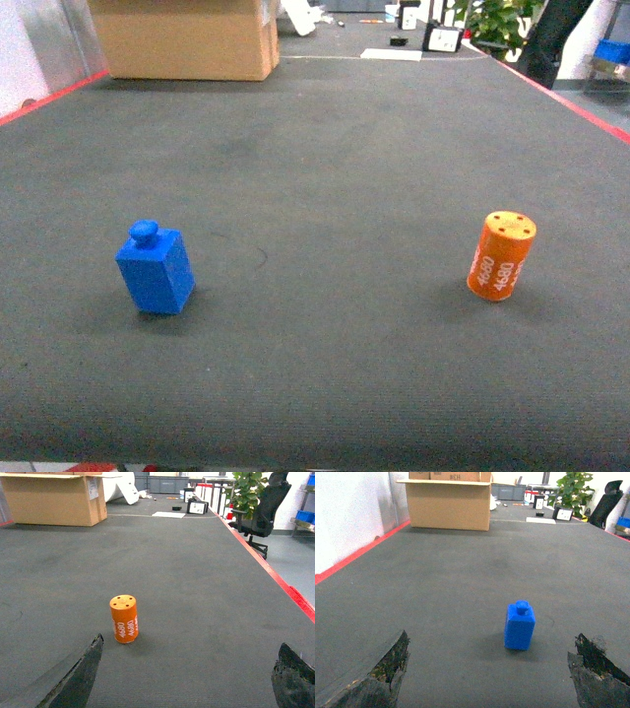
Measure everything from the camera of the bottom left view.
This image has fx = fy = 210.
the spot at (200, 653) depth from viewpoint: 37.6 cm
camera depth of the spot at (82, 641): 40.0 cm
depth excess of the spot at (136, 531) over the cap at (123, 602): 72.0 cm
viewer distance to the spot at (131, 644): 39.6 cm
which nearer the spot at (223, 624) or the spot at (24, 598): the spot at (223, 624)
line length the spot at (131, 644) to the spot at (82, 641): 9.2 cm
the spot at (136, 531) → the cap at (123, 602) length: 78.7 cm
est. distance the spot at (24, 598) to the spot at (223, 624): 47.6 cm
